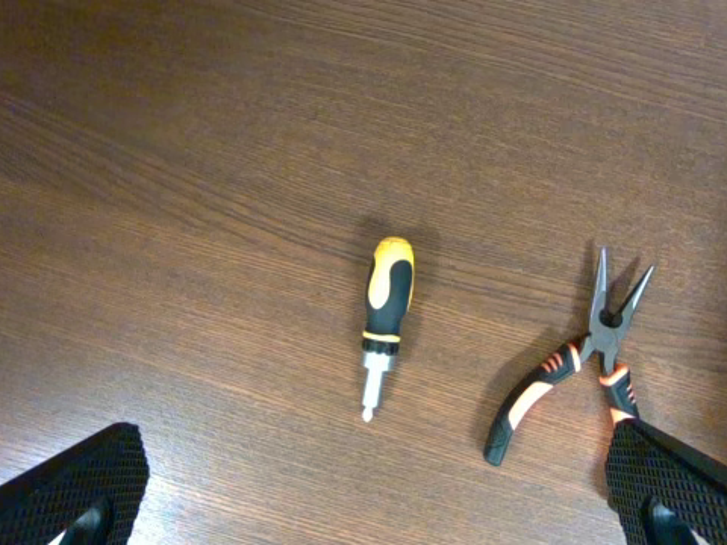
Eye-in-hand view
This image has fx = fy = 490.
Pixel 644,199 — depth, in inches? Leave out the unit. 13.0
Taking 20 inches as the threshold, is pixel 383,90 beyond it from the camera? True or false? false
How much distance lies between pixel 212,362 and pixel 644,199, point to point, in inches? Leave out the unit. 12.5
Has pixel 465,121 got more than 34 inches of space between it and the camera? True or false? false
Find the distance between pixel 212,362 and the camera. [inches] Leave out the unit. 13.6
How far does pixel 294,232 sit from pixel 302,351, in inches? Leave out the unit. 3.3
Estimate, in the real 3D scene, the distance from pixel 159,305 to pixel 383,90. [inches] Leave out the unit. 8.8
